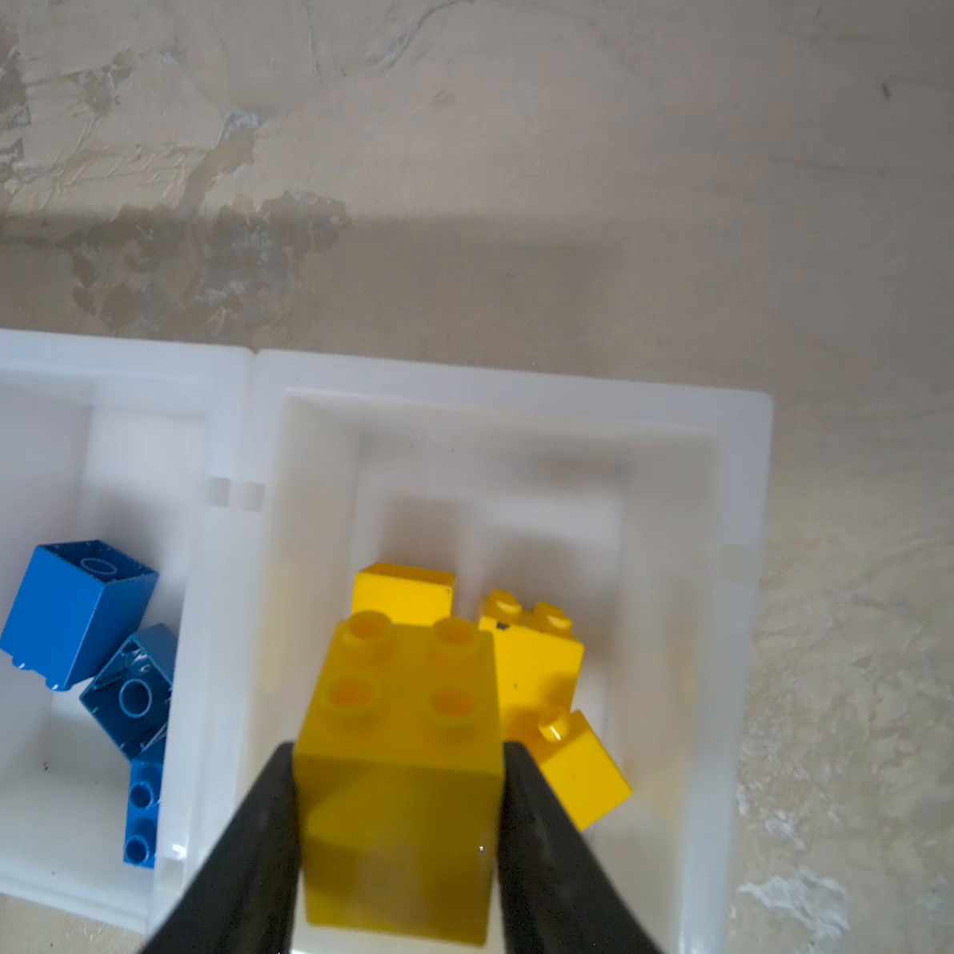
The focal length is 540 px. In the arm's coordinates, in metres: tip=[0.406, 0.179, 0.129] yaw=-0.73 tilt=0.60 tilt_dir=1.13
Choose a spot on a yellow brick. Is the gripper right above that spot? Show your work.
Yellow brick: pixel (396, 755)
Where the gripper would land: (395, 782)
Error right in the picture ≈ 0.005 m
Error up in the picture ≈ 0.011 m
Picture right, in the arm's axes = (cos(yaw), sin(yaw)) = (cos(-0.73), sin(-0.73)) = (0.745, -0.667)
Picture up, in the arm's axes = (-sin(yaw), cos(yaw)) = (0.667, 0.745)
Move = error right × picture right + error up × picture up = 0.005 × (0.745, -0.667) + 0.011 × (0.667, 0.745) = (0.011, 0.005) m
Target = tip + move = (0.406, 0.179) + (0.011, 0.005) = (0.417, 0.184) m
Distance to move = √(0.011² + 0.005²) = 0.012 m
Lined up (within 0.02 m)? 0.012 < 0.02, so yes
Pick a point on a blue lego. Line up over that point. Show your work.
Blue lego: pixel (82, 602)
Where the gripper would land: (395, 782)
Error right in the picture ≈ -0.129 m
Error up in the picture ≈ 0.019 m
Picture right, in the arm's axes = (cos(yaw), sin(yaw)) = (cos(-0.73), sin(-0.73)) = (0.745, -0.667)
Picture up, in the arm's axes = (-sin(yaw), cos(yaw)) = (0.667, 0.745)
Move = error right × picture right + error up × picture up = -0.129 × (0.745, -0.667) + 0.019 × (0.667, 0.745) = (-0.083, 0.100) m
Target = tip + move = (0.406, 0.179) + (-0.083, 0.100) = (0.323, 0.279) m
Distance to move = √((-0.083)² + 0.100²) = 0.130 m
Lined up before the move (within 0.02 m)? 0.130 ≥ 0.02, so no
